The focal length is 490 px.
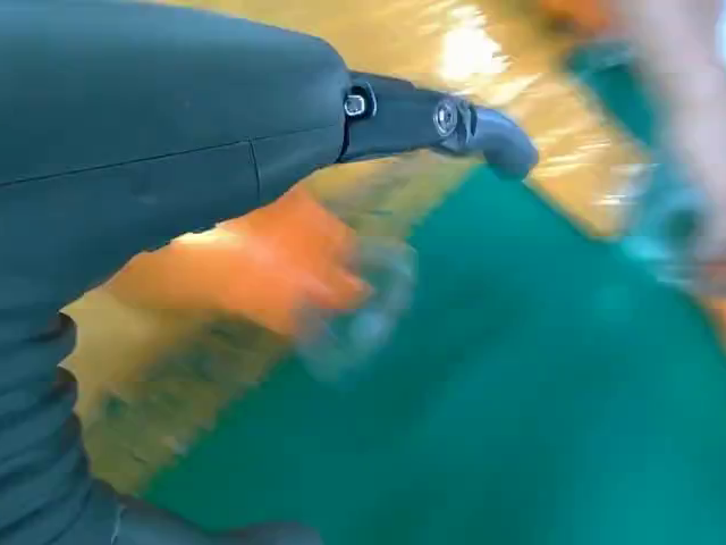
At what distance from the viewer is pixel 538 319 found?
27.3cm

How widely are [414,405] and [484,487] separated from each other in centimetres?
4.8

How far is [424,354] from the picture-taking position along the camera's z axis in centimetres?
24.1

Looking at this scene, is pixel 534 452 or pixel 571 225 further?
pixel 571 225

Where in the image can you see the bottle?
(251, 267)

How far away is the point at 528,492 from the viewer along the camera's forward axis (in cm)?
22.1

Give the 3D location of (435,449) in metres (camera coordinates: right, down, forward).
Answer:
(0.033, 0.080, 0.218)

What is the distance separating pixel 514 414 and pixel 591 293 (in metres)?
0.108

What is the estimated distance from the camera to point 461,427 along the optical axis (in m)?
0.227

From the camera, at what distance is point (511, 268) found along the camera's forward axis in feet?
0.933

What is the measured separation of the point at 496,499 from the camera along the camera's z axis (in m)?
0.215

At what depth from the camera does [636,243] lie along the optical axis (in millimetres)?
337

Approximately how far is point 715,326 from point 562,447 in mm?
178

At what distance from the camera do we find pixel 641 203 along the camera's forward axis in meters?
0.358

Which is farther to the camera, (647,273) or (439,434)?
(647,273)

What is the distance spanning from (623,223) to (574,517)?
21.3 centimetres

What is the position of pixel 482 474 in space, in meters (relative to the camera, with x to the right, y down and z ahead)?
(0.055, 0.093, 0.219)

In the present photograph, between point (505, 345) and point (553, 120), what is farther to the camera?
point (553, 120)
